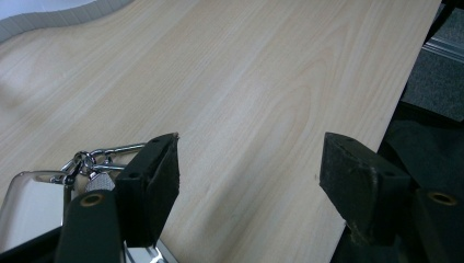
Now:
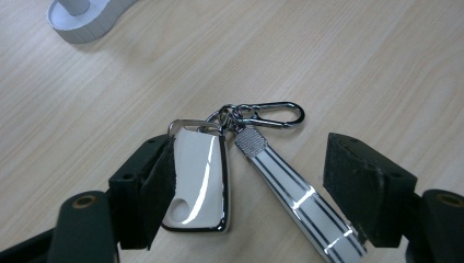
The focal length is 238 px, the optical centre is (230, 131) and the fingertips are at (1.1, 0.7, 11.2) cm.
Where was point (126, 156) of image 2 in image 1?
out of view
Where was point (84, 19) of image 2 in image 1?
out of view
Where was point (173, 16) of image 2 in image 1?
[44, 57]
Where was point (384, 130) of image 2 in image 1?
[233, 164]
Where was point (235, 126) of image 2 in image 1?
[89, 172]
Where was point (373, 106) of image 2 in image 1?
[226, 141]
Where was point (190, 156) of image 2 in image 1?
[37, 211]
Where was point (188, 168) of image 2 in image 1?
[34, 226]
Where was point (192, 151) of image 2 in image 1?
[39, 205]
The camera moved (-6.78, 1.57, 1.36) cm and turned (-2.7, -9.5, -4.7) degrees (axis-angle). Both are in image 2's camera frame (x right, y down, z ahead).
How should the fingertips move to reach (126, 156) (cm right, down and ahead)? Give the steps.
Match in image 1: out of view, so can't triangulate
Depth by eye: about 15.7 cm
Right of the camera = (x - centre x) * depth / focal length = (126 - 230) * 15.7 / 238 = -6.9 cm
Down from the camera = (y - centre y) * depth / focal length = (156 - 131) * 15.7 / 238 = 1.6 cm
Offset = (right, down, depth) - fingertips = (-6.9, 1.6, 15.7) - (1.1, 0.7, 11.2) = (-8.0, 0.9, 4.5) cm
Between the fingers? no
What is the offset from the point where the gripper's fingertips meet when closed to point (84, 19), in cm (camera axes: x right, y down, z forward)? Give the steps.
Match in image 1: out of view, so can't triangulate
Depth by eye: about 19.9 cm
Right of the camera: about -12.4 cm
Down from the camera: about -9.5 cm
Offset = (right, down, depth) - fingertips = (-12.4, -9.5, 19.9) - (1.1, 0.7, 11.2) = (-13.5, -10.2, 8.7) cm
Between the fingers? no
